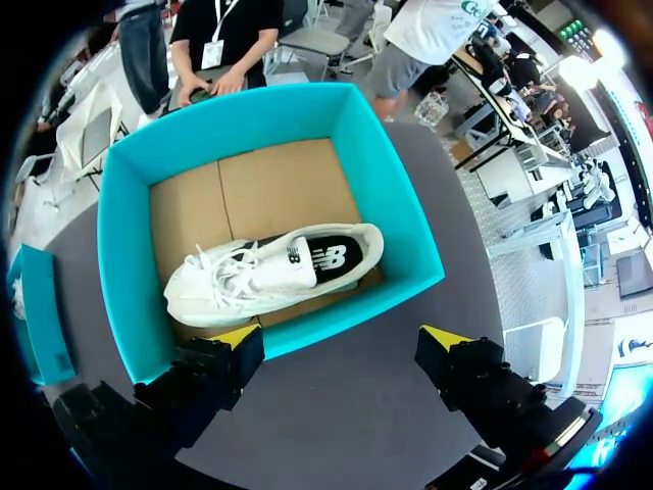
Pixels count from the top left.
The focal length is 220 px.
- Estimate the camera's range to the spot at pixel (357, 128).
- Estimated at 0.281 m.
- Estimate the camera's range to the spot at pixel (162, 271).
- Estimated at 0.248 m.
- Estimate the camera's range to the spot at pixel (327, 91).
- Estimated at 0.246 m.
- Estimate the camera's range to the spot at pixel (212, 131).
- Estimated at 0.231 m.
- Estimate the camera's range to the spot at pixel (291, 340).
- Estimated at 0.178 m.
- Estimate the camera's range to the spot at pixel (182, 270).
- Estimated at 0.204 m.
